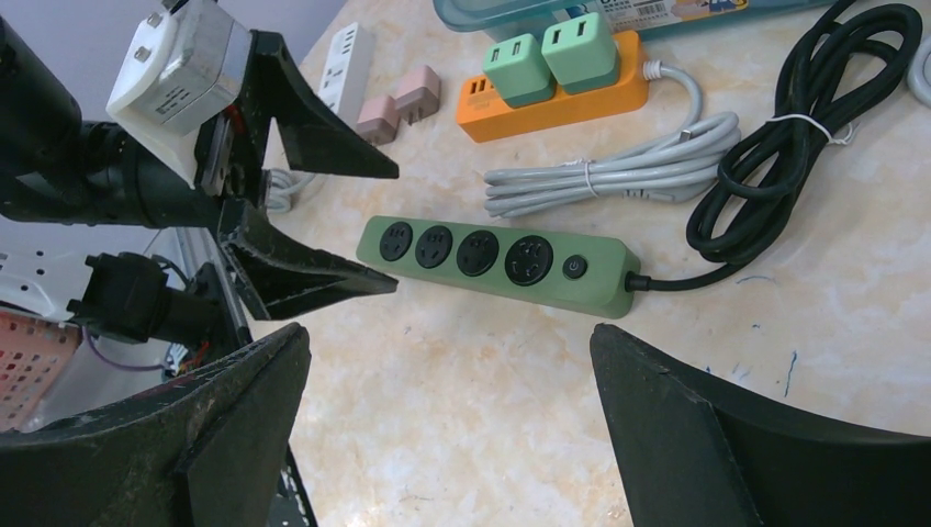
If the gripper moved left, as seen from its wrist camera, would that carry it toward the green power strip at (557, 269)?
No
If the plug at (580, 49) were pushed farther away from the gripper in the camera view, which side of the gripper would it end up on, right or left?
Right
